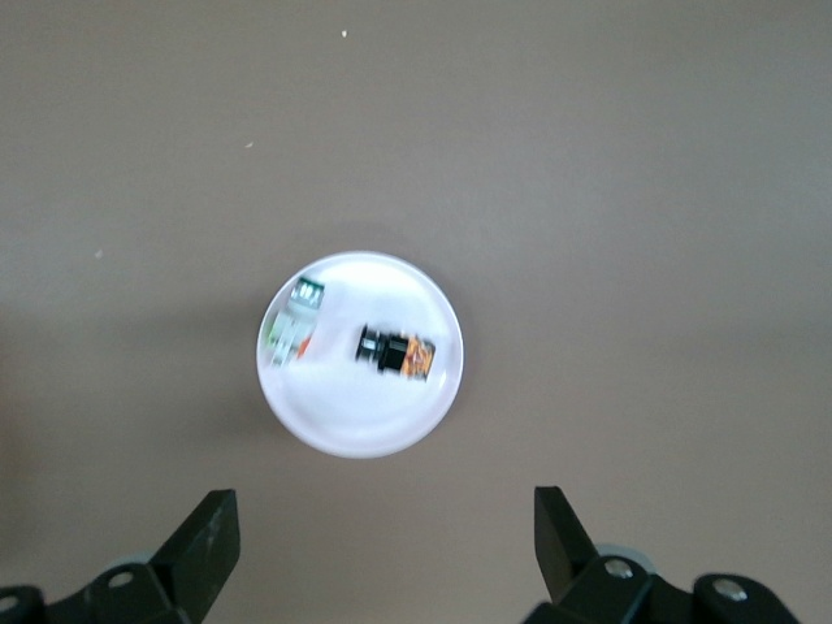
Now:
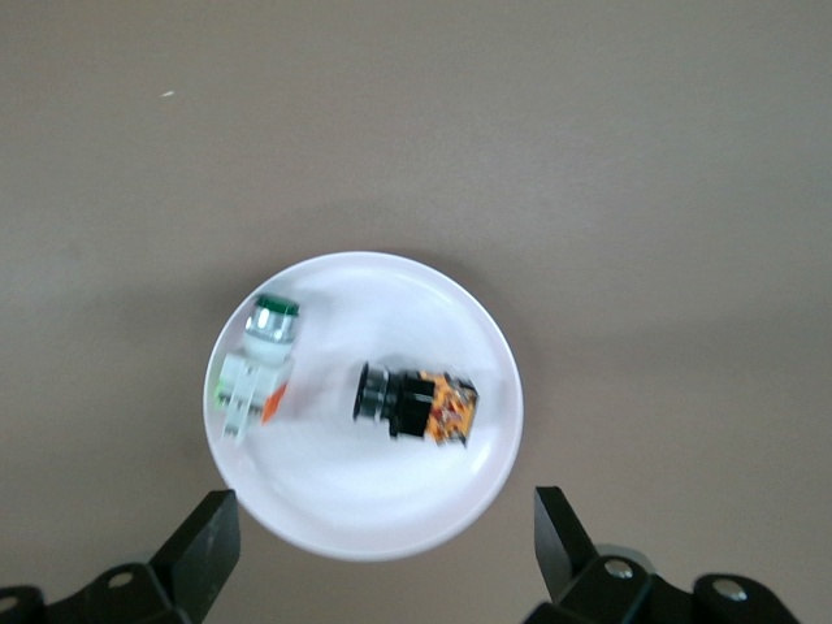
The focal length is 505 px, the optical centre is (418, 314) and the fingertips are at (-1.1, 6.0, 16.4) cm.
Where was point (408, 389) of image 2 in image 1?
[391, 342]
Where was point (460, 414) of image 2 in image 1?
[424, 359]
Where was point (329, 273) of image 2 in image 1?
[344, 266]
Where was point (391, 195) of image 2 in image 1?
[388, 219]
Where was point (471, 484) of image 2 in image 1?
[429, 407]
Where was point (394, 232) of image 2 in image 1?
[388, 242]
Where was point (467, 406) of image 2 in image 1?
[428, 355]
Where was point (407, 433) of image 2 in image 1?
[389, 367]
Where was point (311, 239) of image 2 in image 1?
[334, 244]
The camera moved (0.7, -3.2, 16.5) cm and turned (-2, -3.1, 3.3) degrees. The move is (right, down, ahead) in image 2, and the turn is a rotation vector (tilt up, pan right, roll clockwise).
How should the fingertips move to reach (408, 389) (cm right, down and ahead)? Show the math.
In image 1: (391, 342)
Lens distortion: small
With the camera's turn undone = (391, 342) rotated by (2, 3.1, -3.3) degrees = (419, 325)
Shift in y = 325 − 389 = -64 px
Pixels from centre = 325 − 314 = 11 px
Depth = (focal length × move down − pixels from centre × move ahead) ÷ shift = (505 × (-3.2) − 11 × 16.5) ÷ (-64) = (-1616 − 181.5) ÷ (-64) = -1797.5 ÷ (-64) = 28.1 cm
Right of the camera = (x − centre x) × depth ÷ focal length = (408 − 418) × 28.1 ÷ 505 = -0.6 cm
Down from the camera = (y − centre y) × depth ÷ focal length = (389 − 314) × 28.1 ÷ 505 = 4.2 cm
From the fingertips = (right, down, depth) − fingertips = (-0.6, 4.2, 28.1) − (-1.1, 6.0, 16.4) = (0.5, -1.8, 11.7) cm
Between the fingers? no
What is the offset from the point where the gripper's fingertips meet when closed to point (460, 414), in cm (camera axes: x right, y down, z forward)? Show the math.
In image 1: (424, 359)
Lens distortion: small
With the camera's turn undone = (424, 359) rotated by (2, 3.1, -3.3) degrees = (453, 340)
Shift in y = 340 − 414 = -74 px
Pixels from centre = 340 − 314 = 26 px
Depth = (focal length × move down − pixels from centre × move ahead) ÷ shift = (505 × (-3.2) − 26 × 16.5) ÷ (-74) = (-1616 − 429) ÷ (-74) = -2045 ÷ (-74) = 27.6 cm
Right of the camera = (x − centre x) × depth ÷ focal length = (460 − 418) × 27.6 ÷ 505 = 2.3 cm
Down from the camera = (y − centre y) × depth ÷ focal length = (414 − 314) × 27.6 ÷ 505 = 5.5 cm
From the fingertips = (right, down, depth) − fingertips = (2.3, 5.5, 27.6) − (-1.1, 6.0, 16.4) = (3.4, -0.5, 11.2) cm
Between the fingers? no
